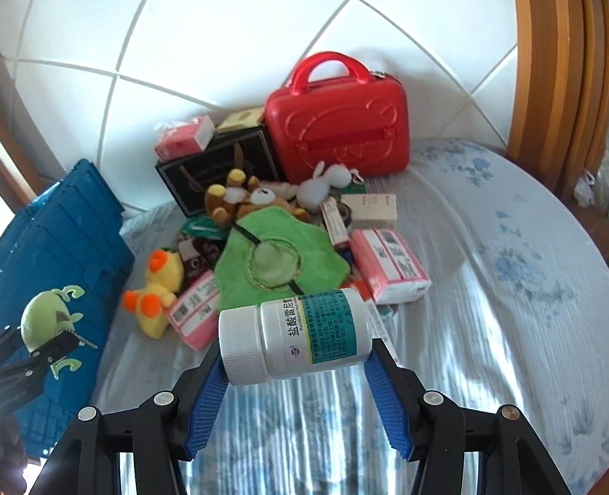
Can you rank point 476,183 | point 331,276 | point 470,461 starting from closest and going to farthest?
point 470,461, point 331,276, point 476,183

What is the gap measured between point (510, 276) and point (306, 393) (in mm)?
446

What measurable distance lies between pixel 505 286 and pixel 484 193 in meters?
0.307

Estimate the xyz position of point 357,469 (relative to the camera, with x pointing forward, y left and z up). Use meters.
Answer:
(0.275, -0.073, -0.300)

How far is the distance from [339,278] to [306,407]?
219mm

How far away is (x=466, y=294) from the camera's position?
428mm

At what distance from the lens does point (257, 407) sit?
365 mm

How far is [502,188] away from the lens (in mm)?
616

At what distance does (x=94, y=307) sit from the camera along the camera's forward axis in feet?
1.601

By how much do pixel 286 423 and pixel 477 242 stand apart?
1.666ft

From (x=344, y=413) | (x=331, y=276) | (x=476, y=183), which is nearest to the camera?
(x=344, y=413)

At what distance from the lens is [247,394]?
15.09 inches

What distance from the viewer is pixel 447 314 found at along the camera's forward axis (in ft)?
1.347

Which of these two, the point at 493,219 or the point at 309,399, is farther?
the point at 493,219

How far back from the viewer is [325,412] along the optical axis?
1.128 ft

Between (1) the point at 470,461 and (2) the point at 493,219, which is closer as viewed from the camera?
(1) the point at 470,461

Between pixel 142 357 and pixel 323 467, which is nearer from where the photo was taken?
pixel 323 467

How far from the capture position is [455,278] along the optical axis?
45.5cm

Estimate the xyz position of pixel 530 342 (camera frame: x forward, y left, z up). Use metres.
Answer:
(0.331, -0.394, -0.153)

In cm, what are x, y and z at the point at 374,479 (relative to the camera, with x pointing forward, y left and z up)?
(26.0, -9.6, -30.9)

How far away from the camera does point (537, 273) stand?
0.420 m

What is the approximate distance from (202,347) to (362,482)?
35.3 cm

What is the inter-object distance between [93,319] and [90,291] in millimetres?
66
